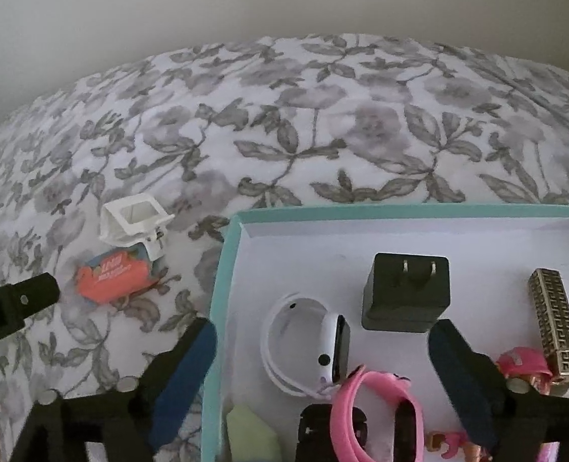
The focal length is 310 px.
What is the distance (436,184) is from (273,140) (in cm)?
14.1

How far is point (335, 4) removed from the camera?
35.4 cm

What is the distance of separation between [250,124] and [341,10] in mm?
255

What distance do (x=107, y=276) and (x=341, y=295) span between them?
17.1 centimetres

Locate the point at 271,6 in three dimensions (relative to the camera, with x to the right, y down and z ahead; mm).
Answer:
(-29, -331, 373)

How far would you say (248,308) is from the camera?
19.4 cm

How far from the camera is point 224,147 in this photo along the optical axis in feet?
0.89

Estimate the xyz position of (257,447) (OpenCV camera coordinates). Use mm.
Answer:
(-18, 118, 139)

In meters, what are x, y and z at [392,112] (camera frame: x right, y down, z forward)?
(0.096, -0.109, 0.255)

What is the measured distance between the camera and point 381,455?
133 millimetres

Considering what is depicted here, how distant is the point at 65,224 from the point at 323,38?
0.39 meters

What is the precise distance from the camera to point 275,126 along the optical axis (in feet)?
0.89

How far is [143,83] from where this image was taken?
1.263 feet

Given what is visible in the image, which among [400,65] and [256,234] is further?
[400,65]

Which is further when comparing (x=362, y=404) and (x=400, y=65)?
(x=400, y=65)

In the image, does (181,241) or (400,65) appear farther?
(400,65)

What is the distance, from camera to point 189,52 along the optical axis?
404 millimetres

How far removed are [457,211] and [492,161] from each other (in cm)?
9.3

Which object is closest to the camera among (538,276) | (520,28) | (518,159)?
(538,276)

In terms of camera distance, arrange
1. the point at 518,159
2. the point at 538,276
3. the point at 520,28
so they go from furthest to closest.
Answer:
the point at 520,28
the point at 518,159
the point at 538,276

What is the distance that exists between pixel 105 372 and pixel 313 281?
174mm

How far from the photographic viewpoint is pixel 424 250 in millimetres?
190

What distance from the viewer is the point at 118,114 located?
0.35 meters
